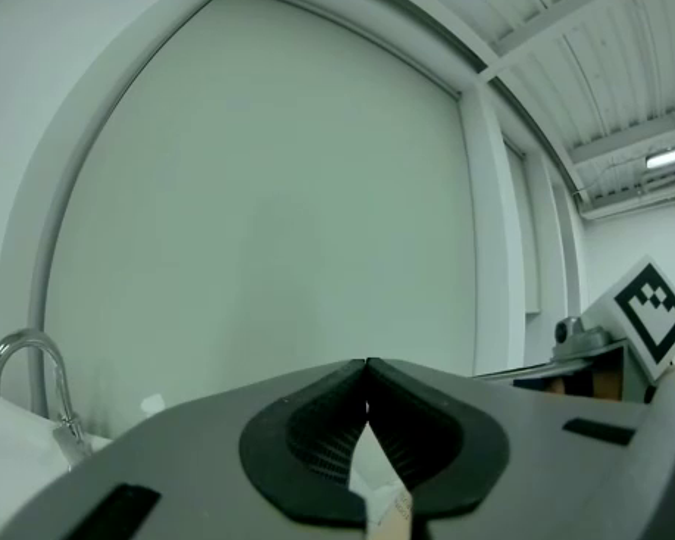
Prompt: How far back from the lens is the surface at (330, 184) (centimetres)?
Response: 65.6 centimetres

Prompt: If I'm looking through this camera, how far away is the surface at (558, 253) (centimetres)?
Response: 119.9 centimetres

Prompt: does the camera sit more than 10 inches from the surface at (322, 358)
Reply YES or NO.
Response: YES

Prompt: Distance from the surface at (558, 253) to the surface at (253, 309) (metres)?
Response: 1.988 metres

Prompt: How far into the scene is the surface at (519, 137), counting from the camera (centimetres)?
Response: 130.6 centimetres

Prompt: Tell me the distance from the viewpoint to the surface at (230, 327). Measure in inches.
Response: 19.8 inches

